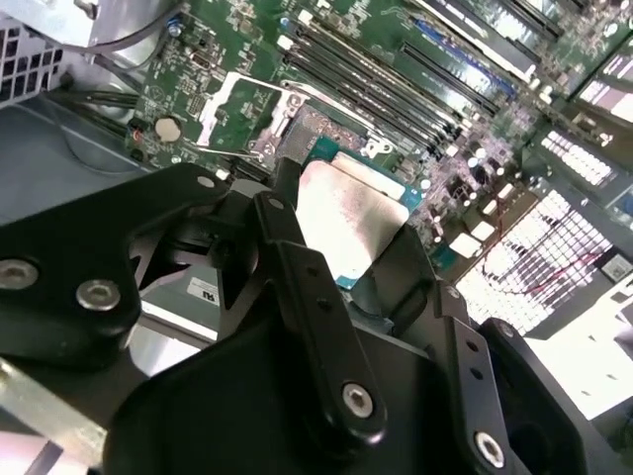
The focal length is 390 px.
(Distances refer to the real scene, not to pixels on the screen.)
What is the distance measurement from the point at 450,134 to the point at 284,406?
287 millimetres

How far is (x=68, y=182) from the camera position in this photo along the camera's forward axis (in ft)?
0.897

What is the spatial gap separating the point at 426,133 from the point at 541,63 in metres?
0.092

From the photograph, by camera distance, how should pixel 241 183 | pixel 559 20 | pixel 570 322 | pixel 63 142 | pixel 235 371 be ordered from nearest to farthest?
pixel 235 371, pixel 241 183, pixel 570 322, pixel 559 20, pixel 63 142

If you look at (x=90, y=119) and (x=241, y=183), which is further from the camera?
(x=90, y=119)

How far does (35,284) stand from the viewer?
6.1 centimetres

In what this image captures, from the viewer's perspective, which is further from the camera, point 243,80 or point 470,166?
point 470,166

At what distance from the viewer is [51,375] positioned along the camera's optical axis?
0.197 feet

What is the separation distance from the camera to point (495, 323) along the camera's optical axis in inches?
4.52

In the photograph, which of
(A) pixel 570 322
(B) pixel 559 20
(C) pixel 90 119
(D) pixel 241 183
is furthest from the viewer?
(C) pixel 90 119

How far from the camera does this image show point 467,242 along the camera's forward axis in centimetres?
33.6

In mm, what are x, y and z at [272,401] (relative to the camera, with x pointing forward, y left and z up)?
(66, 7, -28)

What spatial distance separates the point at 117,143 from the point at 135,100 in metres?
0.042

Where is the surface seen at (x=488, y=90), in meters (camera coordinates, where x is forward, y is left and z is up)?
(0.295, -0.131, 0.109)

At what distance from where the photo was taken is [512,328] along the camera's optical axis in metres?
0.117

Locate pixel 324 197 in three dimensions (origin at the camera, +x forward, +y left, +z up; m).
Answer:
(0.144, -0.004, 0.014)

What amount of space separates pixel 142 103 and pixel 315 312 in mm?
297

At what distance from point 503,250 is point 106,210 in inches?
11.98

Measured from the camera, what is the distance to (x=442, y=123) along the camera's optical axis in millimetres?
307

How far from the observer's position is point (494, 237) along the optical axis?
1.083 feet

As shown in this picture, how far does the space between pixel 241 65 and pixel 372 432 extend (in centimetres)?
28.8

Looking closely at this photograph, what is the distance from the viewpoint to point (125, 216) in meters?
0.084

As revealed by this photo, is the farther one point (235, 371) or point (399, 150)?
point (399, 150)
